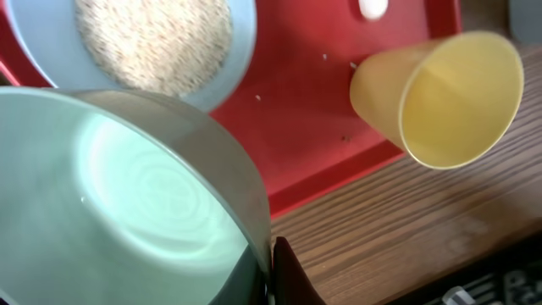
is the spot at pixel (212, 19) behind the spot at pixel (323, 144) depth-wise
Reply YES or NO. NO
Which one is more in the foreground, the spot at pixel (173, 134) or the spot at pixel (407, 85)? The spot at pixel (173, 134)
does the spot at pixel (73, 232) exceed 9 cm in distance from the camera
Reply YES or NO. YES
Any idea how far the spot at pixel (240, 69) is from the spot at pixel (73, 232)? About 13 cm
Which has the larger distance to the camera, the spot at pixel (521, 272) or the spot at pixel (240, 69)? The spot at pixel (521, 272)
